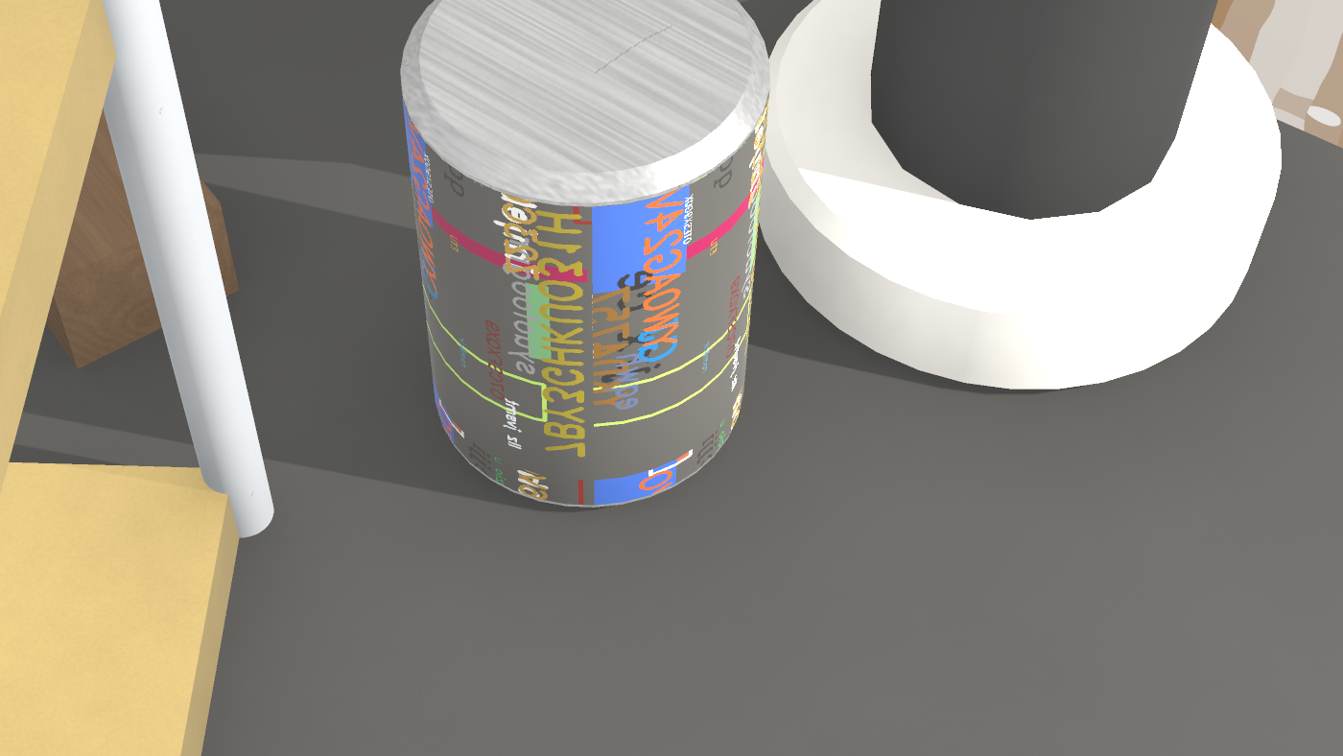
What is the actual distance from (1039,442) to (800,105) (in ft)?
0.333

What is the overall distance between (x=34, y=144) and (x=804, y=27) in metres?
0.255

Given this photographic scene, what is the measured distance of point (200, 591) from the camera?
43.7cm

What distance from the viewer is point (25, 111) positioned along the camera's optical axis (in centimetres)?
31.7

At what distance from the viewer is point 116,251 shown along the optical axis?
0.476 m

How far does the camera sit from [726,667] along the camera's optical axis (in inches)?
17.69

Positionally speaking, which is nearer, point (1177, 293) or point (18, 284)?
point (18, 284)

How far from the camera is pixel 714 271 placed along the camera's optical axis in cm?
42.2

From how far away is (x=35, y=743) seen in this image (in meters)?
0.415

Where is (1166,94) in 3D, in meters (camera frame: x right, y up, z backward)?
(0.113, 0.065, -0.468)

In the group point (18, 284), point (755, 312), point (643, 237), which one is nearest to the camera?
point (18, 284)

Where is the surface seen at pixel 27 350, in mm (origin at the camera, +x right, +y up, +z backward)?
(-96, 4, -305)

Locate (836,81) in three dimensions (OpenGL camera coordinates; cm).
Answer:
(4.1, 7.4, -51.3)

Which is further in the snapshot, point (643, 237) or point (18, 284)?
point (643, 237)

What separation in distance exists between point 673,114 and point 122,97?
4.11 inches

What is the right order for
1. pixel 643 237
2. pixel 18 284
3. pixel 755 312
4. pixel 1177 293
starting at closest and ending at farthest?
1. pixel 18 284
2. pixel 643 237
3. pixel 1177 293
4. pixel 755 312

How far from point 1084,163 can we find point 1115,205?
0.021 metres

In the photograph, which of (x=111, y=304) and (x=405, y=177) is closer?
(x=111, y=304)

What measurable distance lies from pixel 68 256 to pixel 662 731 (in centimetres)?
17.6

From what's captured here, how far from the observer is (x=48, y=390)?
1.611 ft

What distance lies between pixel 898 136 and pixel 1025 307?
53mm

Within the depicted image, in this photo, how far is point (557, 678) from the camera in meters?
0.446

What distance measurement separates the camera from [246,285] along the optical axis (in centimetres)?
51.3
